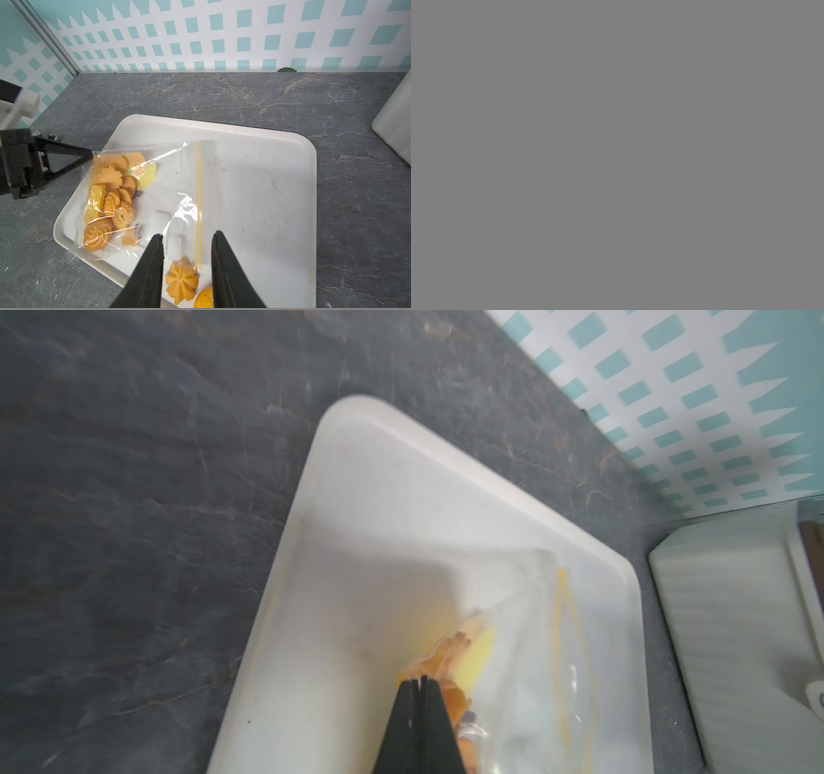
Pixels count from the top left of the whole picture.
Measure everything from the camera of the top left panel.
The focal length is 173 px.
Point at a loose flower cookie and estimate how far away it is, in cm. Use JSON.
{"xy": [181, 280], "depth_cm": 21.2}
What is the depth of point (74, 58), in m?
0.66
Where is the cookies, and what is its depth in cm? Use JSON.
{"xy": [110, 192], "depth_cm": 27.9}
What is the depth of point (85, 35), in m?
0.56
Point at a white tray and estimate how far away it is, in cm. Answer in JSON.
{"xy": [263, 186], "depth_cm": 25.8}
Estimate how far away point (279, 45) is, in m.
0.39
